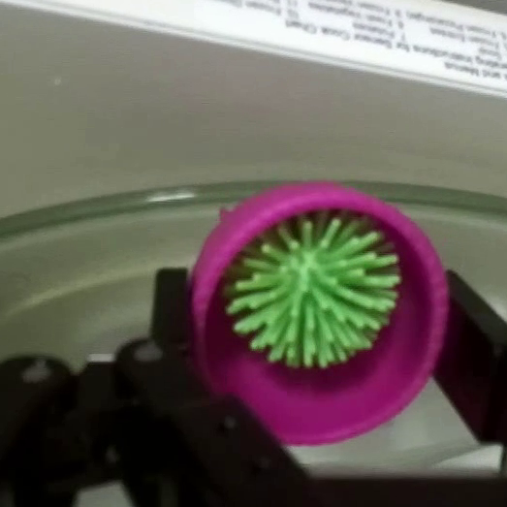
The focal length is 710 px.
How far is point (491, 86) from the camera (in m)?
0.190
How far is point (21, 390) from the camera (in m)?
0.109
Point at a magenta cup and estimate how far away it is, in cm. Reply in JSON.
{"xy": [318, 406], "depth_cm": 16.8}
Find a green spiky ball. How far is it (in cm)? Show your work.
Location: (314, 280)
Edge pixels: (229, 315), (396, 267)
Size in the image = √((396 - 229)² + (315 - 267)²) = 174 px
Real size ≈ 3.9 cm
Distance = focal length · real size / size in the image = 710 · 3.9 / 174 = 15.9 cm
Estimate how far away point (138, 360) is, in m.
0.120
